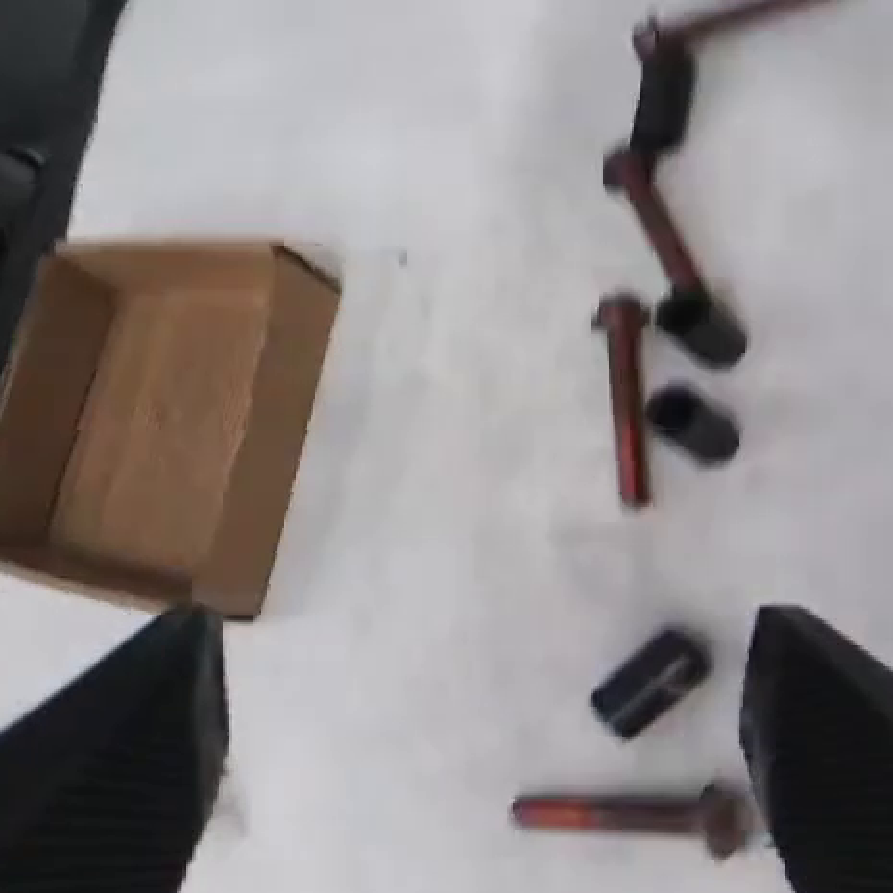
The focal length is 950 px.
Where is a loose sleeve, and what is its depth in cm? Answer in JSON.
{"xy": [646, 680], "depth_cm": 27.2}
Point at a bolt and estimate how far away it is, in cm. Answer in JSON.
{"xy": [621, 817], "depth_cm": 27.5}
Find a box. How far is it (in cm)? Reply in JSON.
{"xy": [144, 411], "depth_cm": 44.1}
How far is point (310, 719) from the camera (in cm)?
34.6
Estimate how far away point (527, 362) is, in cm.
34.1
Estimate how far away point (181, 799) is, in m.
0.105
